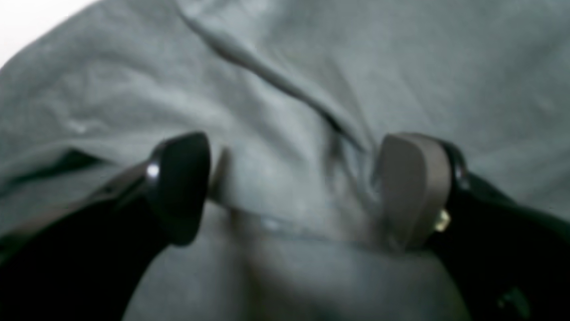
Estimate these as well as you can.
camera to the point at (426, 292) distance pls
about 12.0 centimeters

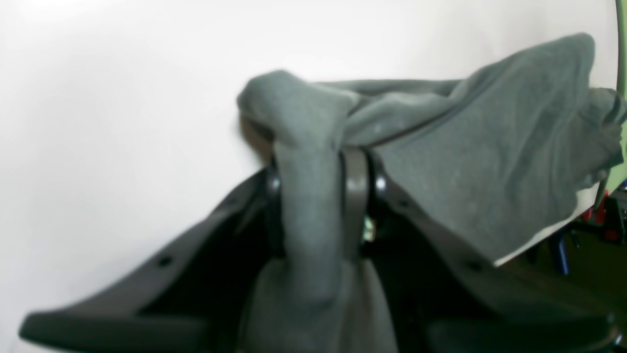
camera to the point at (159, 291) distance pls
about 5.4 centimeters

